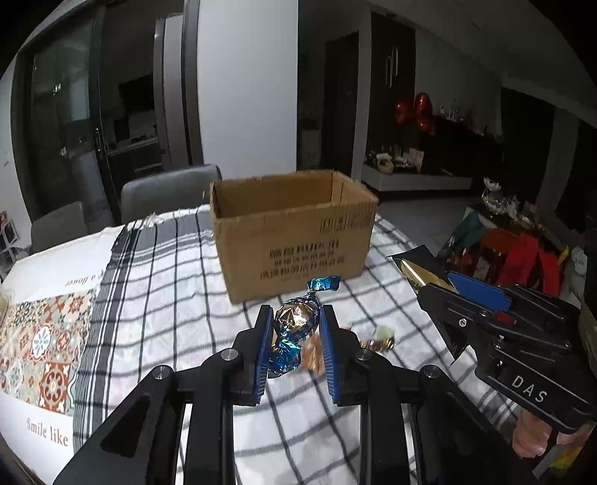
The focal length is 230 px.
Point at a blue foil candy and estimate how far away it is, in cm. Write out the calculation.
Location: (297, 317)
Endpoints: (275, 312), (314, 332)
Size in the image = √((314 − 275)² + (332 − 312)²) = 44 px
Physical size ≈ 2.3 cm
Distance = focal length × physical size ÷ size in the image = 230 × 2.3 ÷ 44 = 12.0 cm
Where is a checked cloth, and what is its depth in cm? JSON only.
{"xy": [162, 307], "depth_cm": 33.7}
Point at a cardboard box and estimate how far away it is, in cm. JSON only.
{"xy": [283, 231], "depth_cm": 29.2}
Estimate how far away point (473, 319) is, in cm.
9.0
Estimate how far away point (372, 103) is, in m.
2.022
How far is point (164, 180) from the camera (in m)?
0.634
